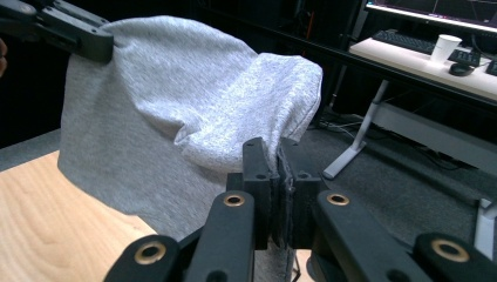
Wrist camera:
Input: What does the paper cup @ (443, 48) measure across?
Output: 0.068 metres
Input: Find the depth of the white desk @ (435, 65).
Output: 0.998 metres
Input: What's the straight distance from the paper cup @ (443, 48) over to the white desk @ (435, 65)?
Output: 0.069 metres
